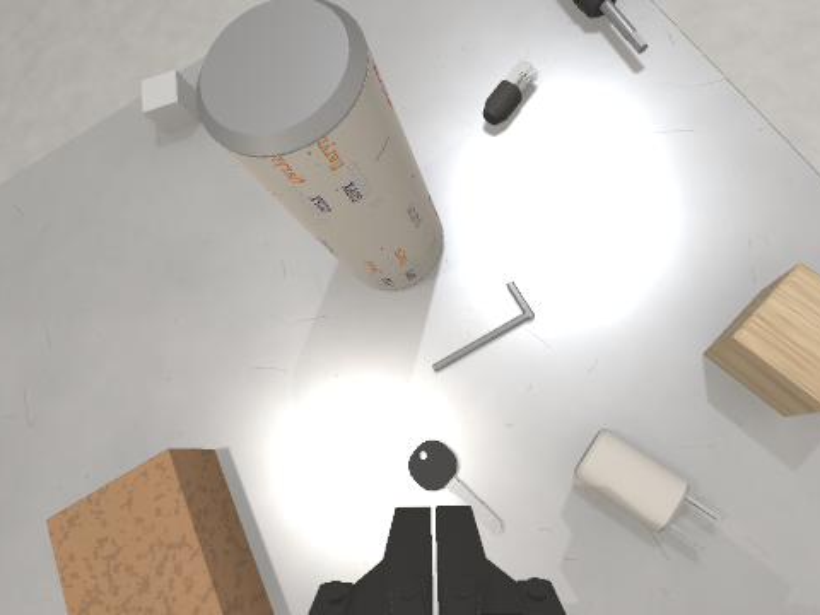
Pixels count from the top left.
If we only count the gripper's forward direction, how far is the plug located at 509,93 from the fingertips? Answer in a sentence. The forward distance from the fingertips along the gripper's pointing direction to the plug located at 509,93 is 18.3 cm.
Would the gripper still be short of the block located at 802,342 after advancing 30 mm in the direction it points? Yes
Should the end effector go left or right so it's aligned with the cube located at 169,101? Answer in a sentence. The cube located at 169,101 lies to the gripper's left.
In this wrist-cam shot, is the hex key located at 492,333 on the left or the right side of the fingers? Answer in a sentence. Relative to my fingers, the hex key located at 492,333 is on my right.
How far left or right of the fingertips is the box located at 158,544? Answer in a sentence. The lateral shift required before the jaws line up with the box located at 158,544 is 11.3 cm to the left.
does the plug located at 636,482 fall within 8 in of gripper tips Yes
